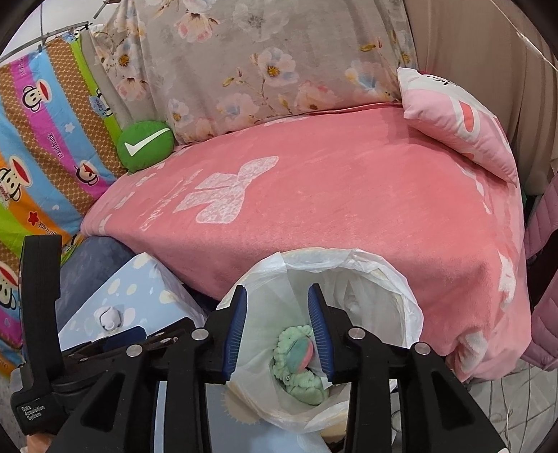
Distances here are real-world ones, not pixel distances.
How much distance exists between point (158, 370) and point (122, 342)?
0.15 meters

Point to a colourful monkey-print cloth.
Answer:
(31,146)

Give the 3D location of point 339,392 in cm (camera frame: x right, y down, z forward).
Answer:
(10.7, 28.7, 29.9)

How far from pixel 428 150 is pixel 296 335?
0.51 m

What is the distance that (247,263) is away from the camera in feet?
1.33

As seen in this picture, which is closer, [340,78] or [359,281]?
[359,281]

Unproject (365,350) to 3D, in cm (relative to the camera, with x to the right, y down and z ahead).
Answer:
(3.1, 4.4, 6.7)

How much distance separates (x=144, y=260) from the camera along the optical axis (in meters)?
0.49

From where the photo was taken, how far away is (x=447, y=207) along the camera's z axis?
0.29m

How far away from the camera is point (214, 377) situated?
0.204 feet

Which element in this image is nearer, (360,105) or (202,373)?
(202,373)

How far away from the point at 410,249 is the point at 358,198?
135 millimetres

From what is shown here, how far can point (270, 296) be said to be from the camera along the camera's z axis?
0.35 meters

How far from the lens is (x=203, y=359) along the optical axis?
0.218ft

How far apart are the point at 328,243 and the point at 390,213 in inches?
4.41

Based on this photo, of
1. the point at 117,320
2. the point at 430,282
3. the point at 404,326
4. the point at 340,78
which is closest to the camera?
the point at 404,326

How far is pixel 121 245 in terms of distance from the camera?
27.96 inches

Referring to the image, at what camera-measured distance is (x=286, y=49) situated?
24.96 inches
